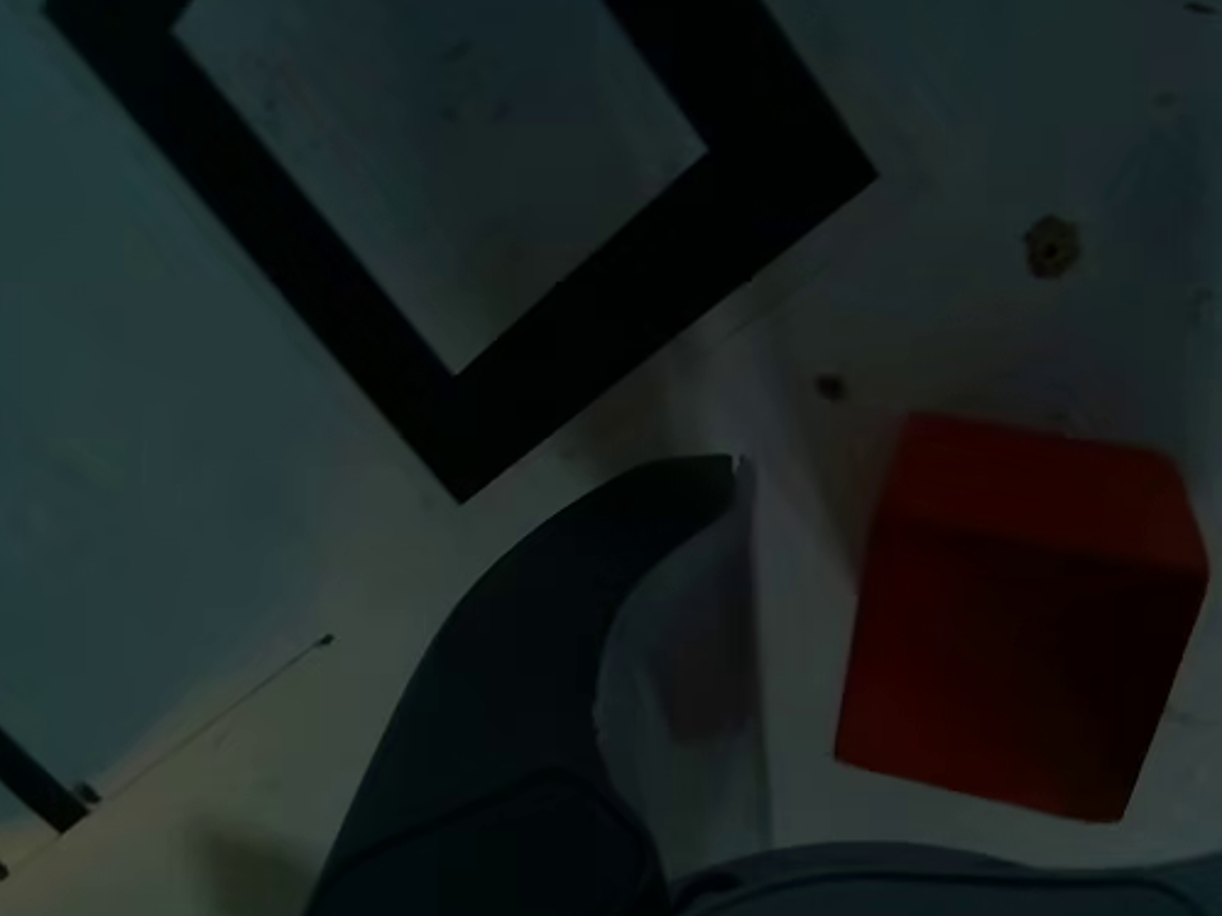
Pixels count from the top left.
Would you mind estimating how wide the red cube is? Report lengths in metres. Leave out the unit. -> 0.037
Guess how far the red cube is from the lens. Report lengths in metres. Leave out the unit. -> 0.110
